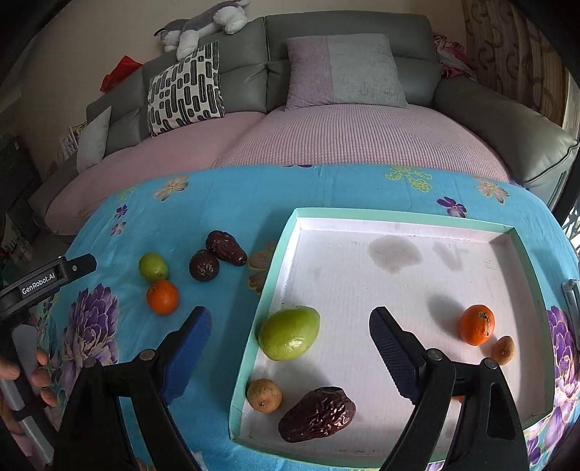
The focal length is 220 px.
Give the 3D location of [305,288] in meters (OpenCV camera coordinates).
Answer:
(0.015, 0.037, 0.209)

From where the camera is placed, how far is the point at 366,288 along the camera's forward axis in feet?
0.647

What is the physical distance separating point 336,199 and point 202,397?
0.276 metres

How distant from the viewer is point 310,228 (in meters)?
0.254

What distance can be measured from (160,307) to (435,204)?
1.195 ft

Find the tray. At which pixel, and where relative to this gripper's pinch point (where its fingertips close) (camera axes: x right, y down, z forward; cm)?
[277,261], offset (-1.2, -2.5, 7.8)

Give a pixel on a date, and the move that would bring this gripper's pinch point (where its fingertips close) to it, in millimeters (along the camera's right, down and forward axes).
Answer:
(317,414), offset (17, 67, -18)

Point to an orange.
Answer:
(476, 324)

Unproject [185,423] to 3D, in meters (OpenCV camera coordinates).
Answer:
(-0.091, 0.152, 0.134)

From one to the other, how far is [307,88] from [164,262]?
664mm

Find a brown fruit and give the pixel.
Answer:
(264, 395)

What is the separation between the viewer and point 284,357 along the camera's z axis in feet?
0.479

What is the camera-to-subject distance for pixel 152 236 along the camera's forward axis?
12.08 inches

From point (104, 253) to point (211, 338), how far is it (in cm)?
29.6

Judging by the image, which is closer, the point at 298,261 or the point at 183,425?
the point at 183,425

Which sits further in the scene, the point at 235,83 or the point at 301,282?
the point at 235,83

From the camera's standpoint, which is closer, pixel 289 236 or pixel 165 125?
pixel 289 236

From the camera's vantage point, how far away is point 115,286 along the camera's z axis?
248 millimetres

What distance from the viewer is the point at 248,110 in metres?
0.811

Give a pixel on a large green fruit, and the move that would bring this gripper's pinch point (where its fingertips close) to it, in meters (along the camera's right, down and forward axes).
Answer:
(289, 338), offset (-0.001, 0.026, 0.018)

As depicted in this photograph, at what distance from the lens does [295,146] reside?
1.399 feet

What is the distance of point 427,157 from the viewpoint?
1.158 ft
